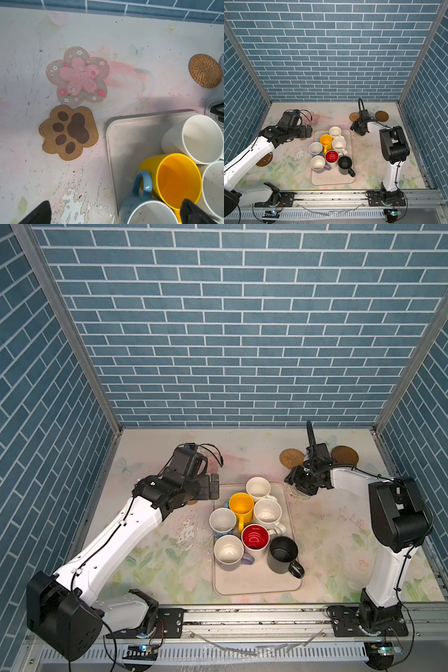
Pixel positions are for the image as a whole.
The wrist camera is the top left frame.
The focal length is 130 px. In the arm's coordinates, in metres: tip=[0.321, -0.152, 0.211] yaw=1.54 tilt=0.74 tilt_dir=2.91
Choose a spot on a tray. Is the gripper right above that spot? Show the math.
Tray: pixel (125, 143)
Spot straight below the gripper: (97, 178)
Offset right in the image ≈ 0.064 m
Offset up in the image ≈ 0.072 m
Image right, in the arm's axes = (cos(yaw), sin(yaw)) = (cos(1.54), sin(1.54)) = (0.031, 1.000)
Image up, in the arm's axes = (-sin(yaw), cos(yaw)) = (-1.000, 0.031)
Move = offset right × image right + offset up × image up = 0.064 × (0.031, 1.000) + 0.072 × (-1.000, 0.031) = (-0.070, 0.066) m
Target = tip + move = (0.321, -0.152) + (-0.070, 0.066) = (0.251, -0.086) m
Length of the move = √((-0.070)² + 0.066²) = 0.096 m
Lined up (within 0.02 m)? 0.096 ≥ 0.02, so no
